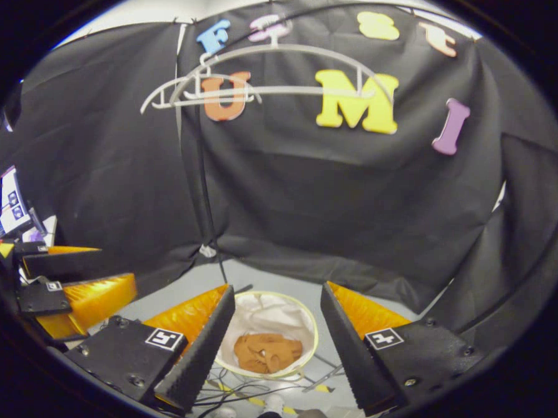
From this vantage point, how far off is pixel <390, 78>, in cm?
52.5

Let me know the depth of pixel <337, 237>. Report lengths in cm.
100.6

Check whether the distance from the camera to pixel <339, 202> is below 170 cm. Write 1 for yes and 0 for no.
1

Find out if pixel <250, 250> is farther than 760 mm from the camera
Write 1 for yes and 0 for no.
1

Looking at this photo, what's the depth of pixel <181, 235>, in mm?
1189

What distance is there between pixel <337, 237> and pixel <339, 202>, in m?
0.235

